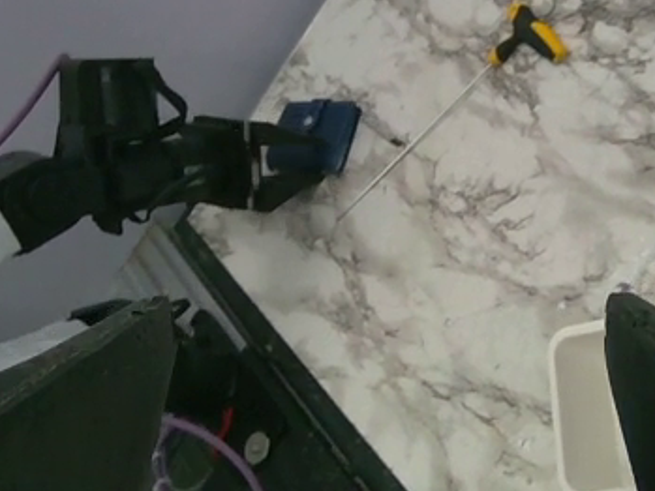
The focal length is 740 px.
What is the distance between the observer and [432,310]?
0.580 metres

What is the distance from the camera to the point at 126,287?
36.83 inches

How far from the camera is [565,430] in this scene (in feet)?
1.330

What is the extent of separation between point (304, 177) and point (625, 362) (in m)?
0.591

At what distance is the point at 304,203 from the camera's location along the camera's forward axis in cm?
74.2

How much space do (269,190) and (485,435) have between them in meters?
0.300

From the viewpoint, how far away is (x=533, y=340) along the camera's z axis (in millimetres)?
505

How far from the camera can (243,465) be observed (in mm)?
647

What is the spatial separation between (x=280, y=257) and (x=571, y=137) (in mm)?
319

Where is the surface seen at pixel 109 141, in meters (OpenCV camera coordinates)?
(-0.161, -0.078, 0.568)

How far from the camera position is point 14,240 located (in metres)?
0.550

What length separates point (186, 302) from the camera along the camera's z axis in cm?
80.3

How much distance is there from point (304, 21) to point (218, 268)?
0.329m

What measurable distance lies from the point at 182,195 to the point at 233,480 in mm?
257

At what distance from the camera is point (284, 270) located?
0.728m

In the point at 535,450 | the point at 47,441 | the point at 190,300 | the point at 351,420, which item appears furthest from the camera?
the point at 190,300

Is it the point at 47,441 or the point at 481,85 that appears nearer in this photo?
the point at 47,441

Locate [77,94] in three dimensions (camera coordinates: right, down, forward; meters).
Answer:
(-0.183, -0.112, 0.562)

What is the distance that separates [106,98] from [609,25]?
39.0 centimetres

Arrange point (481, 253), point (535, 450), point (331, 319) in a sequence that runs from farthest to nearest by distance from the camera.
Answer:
1. point (331, 319)
2. point (481, 253)
3. point (535, 450)

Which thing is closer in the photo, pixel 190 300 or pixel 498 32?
pixel 498 32

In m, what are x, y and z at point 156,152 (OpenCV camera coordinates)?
(-0.132, -0.073, 0.592)
